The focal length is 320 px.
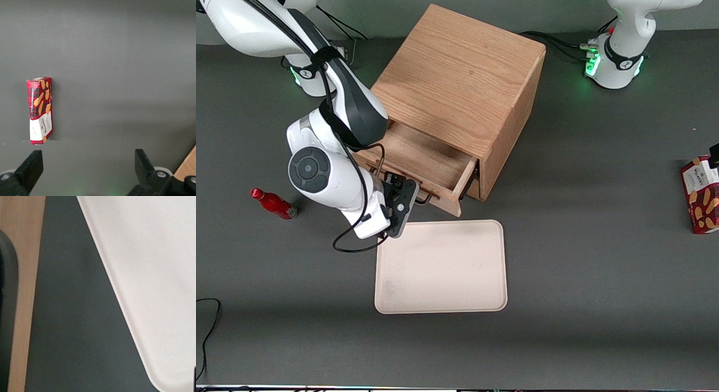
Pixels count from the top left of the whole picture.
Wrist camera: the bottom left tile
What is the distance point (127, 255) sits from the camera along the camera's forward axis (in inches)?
14.30

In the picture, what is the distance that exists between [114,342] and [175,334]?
0.071 metres

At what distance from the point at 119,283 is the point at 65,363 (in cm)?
12.1

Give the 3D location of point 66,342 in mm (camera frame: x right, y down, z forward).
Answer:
(-38, 59, 398)

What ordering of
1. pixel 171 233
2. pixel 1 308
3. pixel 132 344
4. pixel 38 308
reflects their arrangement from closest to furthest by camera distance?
pixel 1 308 → pixel 171 233 → pixel 132 344 → pixel 38 308

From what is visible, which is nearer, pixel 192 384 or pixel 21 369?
pixel 21 369

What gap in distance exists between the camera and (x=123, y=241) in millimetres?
362

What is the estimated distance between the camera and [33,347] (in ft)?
1.346

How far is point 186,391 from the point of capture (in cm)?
36.3

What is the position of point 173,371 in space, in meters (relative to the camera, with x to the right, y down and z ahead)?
(0.087, 0.088, 0.368)

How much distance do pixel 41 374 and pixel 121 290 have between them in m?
0.149

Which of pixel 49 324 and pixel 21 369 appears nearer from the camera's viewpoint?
pixel 21 369

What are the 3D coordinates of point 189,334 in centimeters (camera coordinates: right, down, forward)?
(10.3, 4.6, 35.8)

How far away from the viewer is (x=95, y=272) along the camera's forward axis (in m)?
0.376

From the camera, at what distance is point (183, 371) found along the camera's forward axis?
365mm

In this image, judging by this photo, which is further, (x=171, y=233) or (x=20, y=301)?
(x=171, y=233)

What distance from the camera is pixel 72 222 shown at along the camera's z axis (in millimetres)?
375

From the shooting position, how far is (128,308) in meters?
0.371

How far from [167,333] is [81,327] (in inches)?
4.06

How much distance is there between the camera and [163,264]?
1.164 feet

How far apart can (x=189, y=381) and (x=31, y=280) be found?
0.227 meters

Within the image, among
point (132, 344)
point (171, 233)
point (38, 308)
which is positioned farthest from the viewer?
point (38, 308)

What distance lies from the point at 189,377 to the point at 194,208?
0.628 ft
